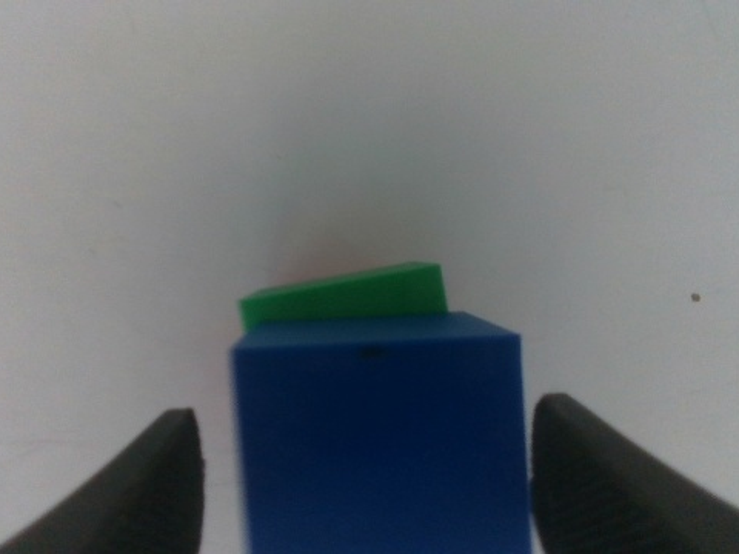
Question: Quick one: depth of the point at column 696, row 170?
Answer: 27.2 cm.

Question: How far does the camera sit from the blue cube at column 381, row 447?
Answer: 11.4 cm.

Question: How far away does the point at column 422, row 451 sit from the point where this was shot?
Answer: 10.9 cm.

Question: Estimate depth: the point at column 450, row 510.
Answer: 10.7 cm.

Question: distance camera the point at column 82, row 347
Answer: 24.8 cm.

